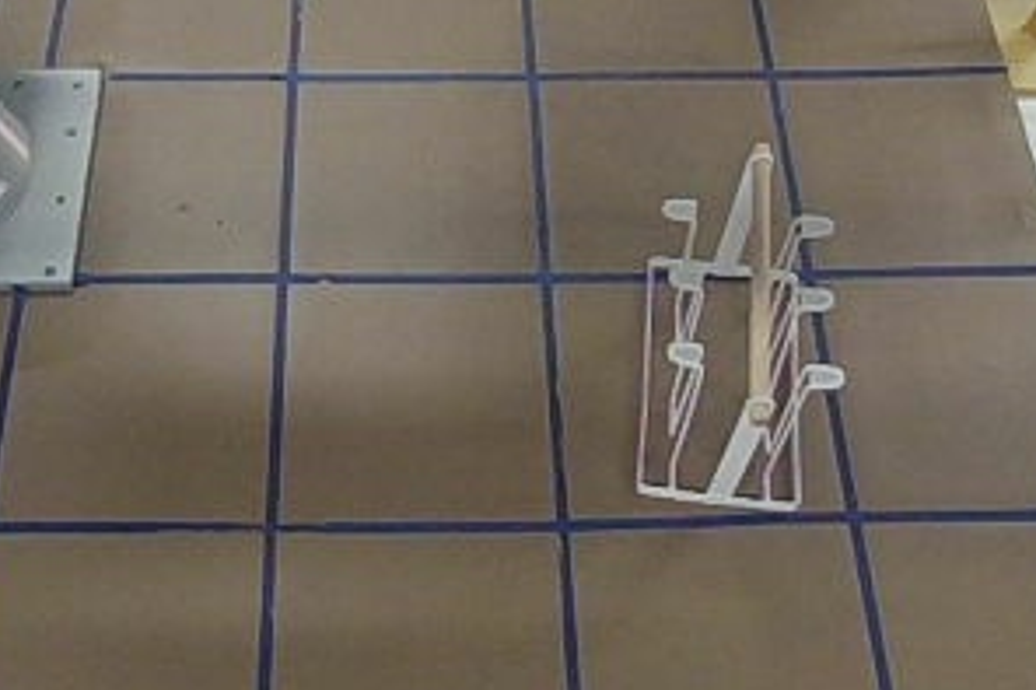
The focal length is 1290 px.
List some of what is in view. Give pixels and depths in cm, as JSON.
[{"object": "white wire cup rack", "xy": [722, 348], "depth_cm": 113.8}]
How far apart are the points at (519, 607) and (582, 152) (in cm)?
46.0
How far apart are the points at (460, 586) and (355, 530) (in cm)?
9.8
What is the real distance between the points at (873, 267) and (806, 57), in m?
0.253
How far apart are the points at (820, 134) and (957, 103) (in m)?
0.144
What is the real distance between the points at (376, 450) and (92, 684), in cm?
29.4
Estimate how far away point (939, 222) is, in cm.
120.3
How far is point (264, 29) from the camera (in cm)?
133.3
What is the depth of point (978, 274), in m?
1.178
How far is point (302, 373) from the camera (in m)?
1.133
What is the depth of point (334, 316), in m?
1.160
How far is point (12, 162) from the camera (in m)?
1.182
